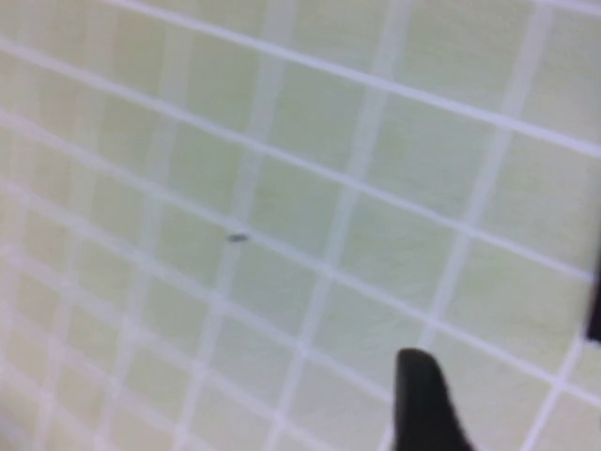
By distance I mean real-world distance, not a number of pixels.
The segment joining the point at (130,49) and the point at (24,117) has a length of 8.0cm.
From the viewpoint of this photo, the point at (376,37) is 21.0cm away.
The depth at the point at (24,117) is 30.4cm.
